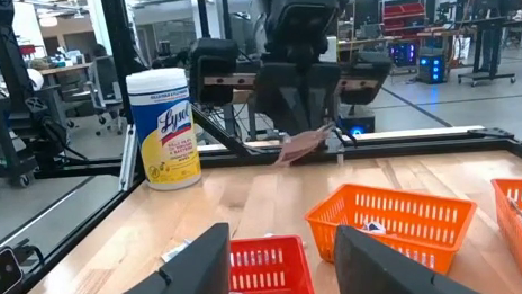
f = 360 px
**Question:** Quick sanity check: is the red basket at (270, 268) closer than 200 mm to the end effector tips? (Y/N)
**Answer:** N

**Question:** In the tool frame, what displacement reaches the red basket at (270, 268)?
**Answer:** right 13 mm, down 154 mm and forward 230 mm

